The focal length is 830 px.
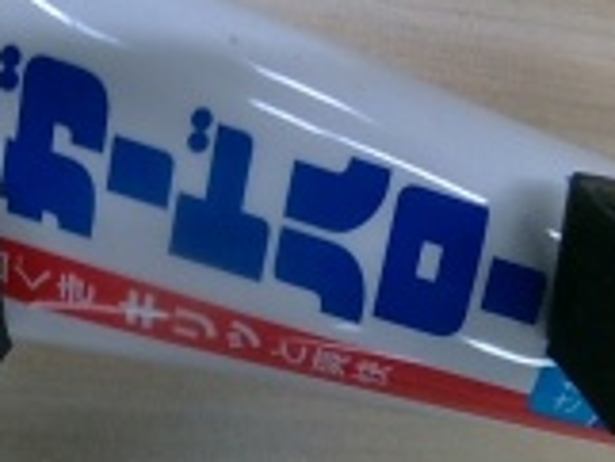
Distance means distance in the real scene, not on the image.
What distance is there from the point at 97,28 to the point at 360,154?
3.6 cm

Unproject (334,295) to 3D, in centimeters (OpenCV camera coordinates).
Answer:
(0.3, 0.8, 10.6)

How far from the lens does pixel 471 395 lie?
0.377 ft

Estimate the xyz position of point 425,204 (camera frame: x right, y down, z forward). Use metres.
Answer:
(0.014, -0.003, 0.106)

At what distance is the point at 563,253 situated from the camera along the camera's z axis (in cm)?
9.9

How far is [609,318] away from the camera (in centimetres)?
8.9

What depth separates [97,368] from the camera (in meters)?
0.130

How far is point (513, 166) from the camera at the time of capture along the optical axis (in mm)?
110

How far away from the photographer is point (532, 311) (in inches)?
4.38

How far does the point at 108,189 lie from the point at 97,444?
0.052 m

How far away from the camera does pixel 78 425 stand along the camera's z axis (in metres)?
0.130

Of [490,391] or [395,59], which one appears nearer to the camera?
[490,391]

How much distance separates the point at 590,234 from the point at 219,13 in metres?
0.051

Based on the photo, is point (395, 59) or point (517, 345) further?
point (395, 59)

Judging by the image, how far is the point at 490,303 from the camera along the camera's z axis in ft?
0.363

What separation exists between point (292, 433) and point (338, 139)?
2.45 inches

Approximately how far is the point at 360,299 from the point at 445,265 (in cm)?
1.1

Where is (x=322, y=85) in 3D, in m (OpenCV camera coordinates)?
(0.002, -0.018, 0.103)

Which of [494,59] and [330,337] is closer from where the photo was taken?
[330,337]

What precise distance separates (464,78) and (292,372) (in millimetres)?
62

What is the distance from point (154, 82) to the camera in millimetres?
99
